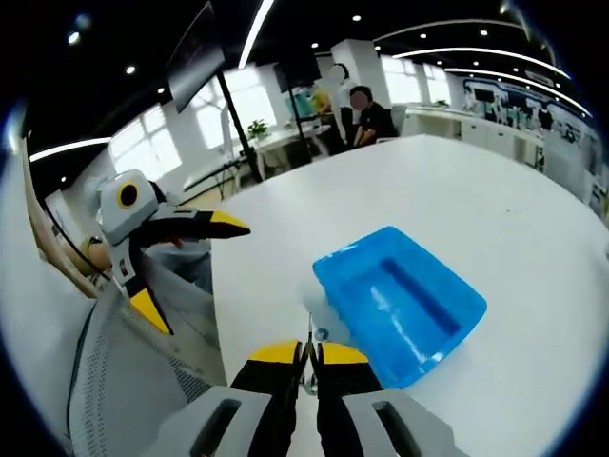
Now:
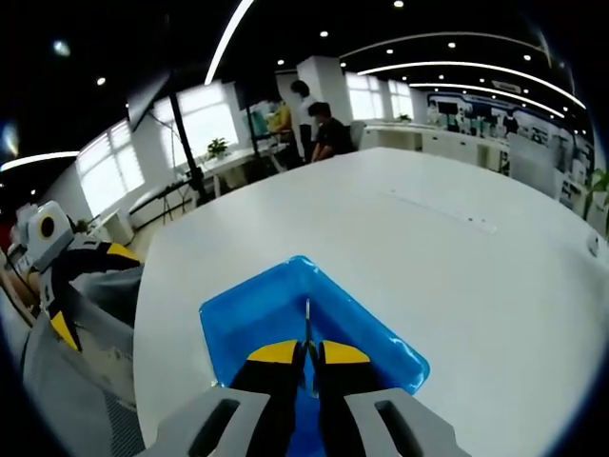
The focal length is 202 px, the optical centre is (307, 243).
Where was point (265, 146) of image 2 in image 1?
[307, 127]
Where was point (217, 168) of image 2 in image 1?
[260, 148]
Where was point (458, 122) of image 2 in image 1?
[494, 110]
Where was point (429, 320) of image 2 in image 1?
[479, 283]
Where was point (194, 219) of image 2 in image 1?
[257, 195]
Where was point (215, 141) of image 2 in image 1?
[255, 122]
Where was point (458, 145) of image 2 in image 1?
[495, 135]
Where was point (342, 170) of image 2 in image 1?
[394, 156]
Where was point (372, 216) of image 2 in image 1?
[430, 200]
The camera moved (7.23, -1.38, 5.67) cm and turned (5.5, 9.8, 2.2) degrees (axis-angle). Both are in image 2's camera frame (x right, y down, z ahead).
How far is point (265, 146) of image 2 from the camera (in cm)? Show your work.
Same point in image 1: (307, 127)
Lens distortion: too large to triangulate
Depth by eye ≈ 200.5 cm
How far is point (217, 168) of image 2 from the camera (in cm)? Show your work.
Same point in image 1: (260, 148)
Lens distortion: too large to triangulate
Depth by eye ≈ 170.6 cm
